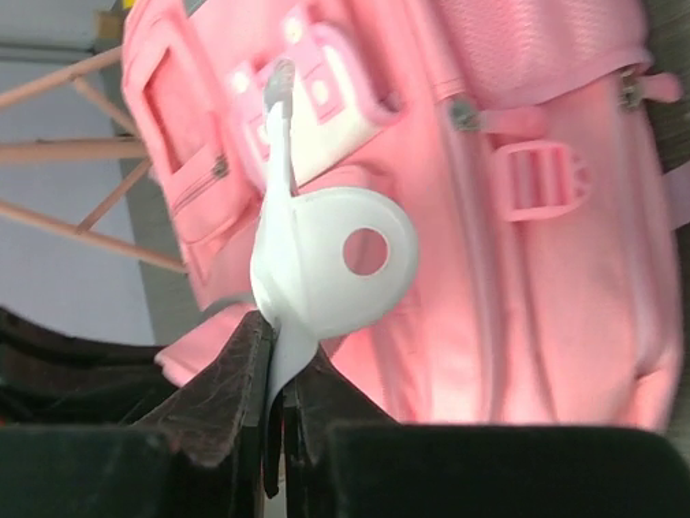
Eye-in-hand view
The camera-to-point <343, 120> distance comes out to 289 mm.
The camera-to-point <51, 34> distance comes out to 872 mm.
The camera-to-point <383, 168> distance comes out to 290 mm.
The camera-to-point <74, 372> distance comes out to 299 mm.
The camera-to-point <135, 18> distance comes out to 422 mm.
